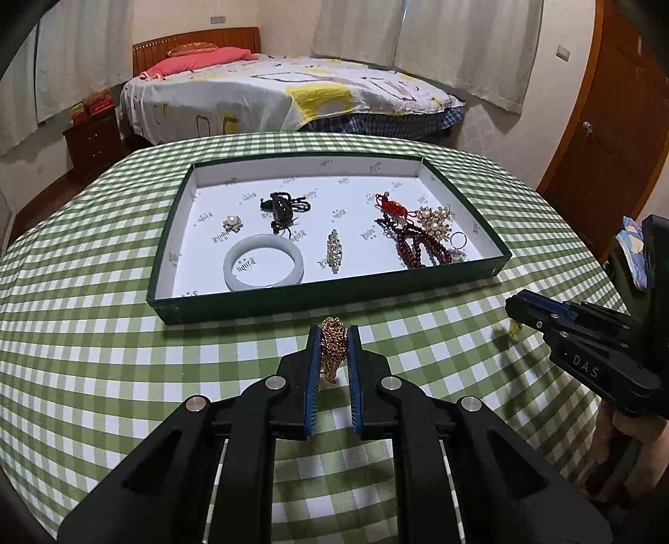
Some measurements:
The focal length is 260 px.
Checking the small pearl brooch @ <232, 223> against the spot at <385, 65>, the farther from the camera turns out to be the spot at <385, 65>.
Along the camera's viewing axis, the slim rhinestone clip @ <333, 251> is 9.2in out.
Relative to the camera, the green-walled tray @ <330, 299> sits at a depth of 7.6in.
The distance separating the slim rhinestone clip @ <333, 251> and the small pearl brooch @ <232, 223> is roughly 4.2in.
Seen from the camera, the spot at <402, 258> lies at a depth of 9.6in.
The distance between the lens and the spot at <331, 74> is 31.7in.
